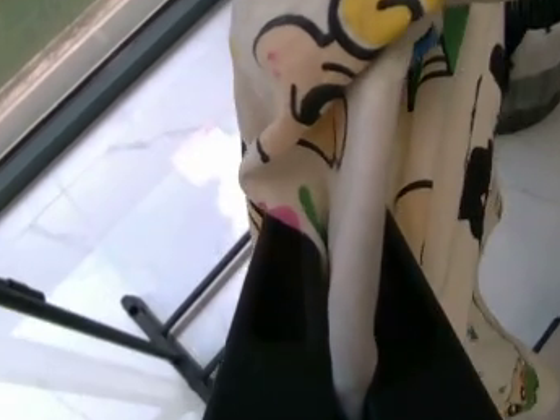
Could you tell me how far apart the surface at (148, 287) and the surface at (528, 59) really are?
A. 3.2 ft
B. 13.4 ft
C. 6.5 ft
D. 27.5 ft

A.

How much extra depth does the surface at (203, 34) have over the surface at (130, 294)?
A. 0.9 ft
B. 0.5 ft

A.

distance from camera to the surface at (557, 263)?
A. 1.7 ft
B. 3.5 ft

B.

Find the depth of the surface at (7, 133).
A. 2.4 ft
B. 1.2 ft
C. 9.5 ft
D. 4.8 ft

D.

